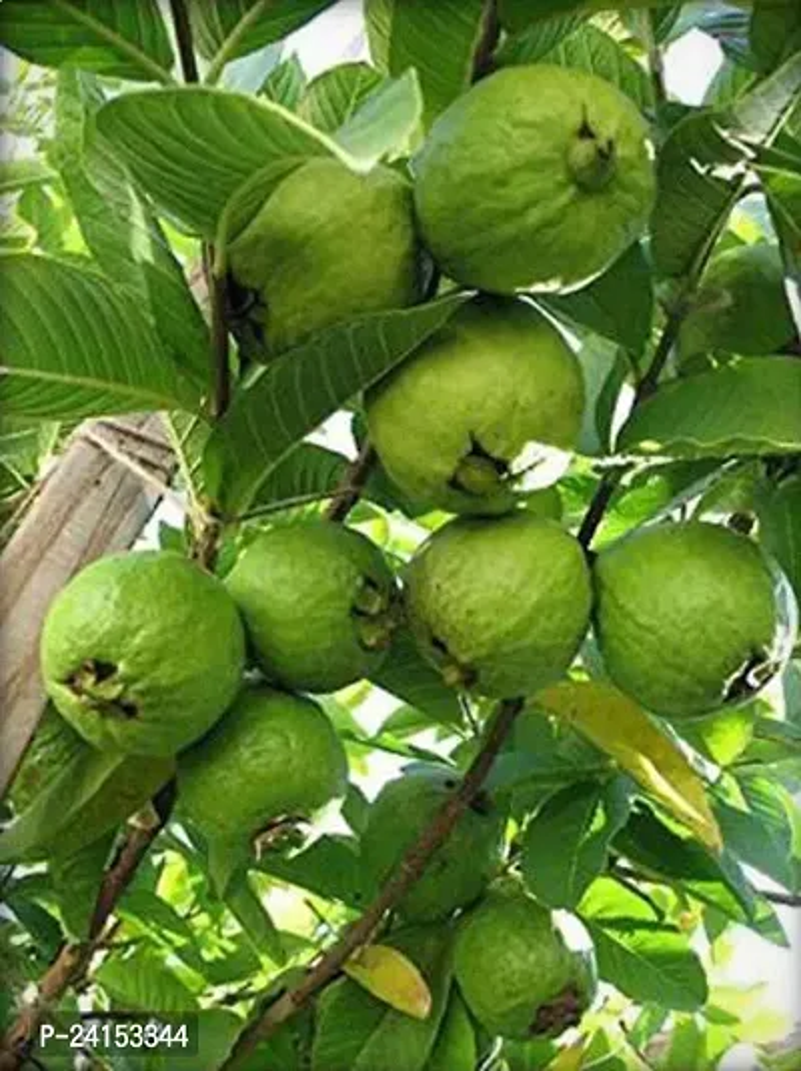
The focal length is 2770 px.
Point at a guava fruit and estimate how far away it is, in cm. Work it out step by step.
Position in the image: (533, 181)
Edge pixels: (429, 245), (641, 117)
Apparent size = √((641 - 429)² + (245 - 117)²) = 248 px
True size ≈ 7.2 cm
Depth = focal length · true size / apparent size = 2770 · 7.2 / 248 = 80.4 cm
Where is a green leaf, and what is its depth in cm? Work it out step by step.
Position in the image: (125, 227)
Edge pixels: (57, 87), (205, 387)
Apparent size = √((205 - 57)² + (387 - 87)²) = 335 px
True size ≈ 10.5 cm
Depth = focal length · true size / apparent size = 2770 · 10.5 / 335 = 86.8 cm
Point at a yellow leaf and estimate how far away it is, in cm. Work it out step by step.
Position in the image: (635, 749)
Edge pixels: (561, 683), (721, 839)
Apparent size = √((721 - 561)² + (839 - 683)²) = 223 px
True size ≈ 7.5 cm
Depth = focal length · true size / apparent size = 2770 · 7.5 / 223 = 93.2 cm
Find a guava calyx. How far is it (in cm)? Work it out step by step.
Position in the image: (591, 159)
Edge pixels: (585, 119), (595, 191)
Apparent size = √((595 - 585)² + (191 - 119)²) = 73 px
True size ≈ 2.1 cm
Depth = focal length · true size / apparent size = 2770 · 2.1 / 73 = 79.7 cm
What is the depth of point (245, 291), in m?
0.830
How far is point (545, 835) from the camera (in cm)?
102.1
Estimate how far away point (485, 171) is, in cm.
80.1
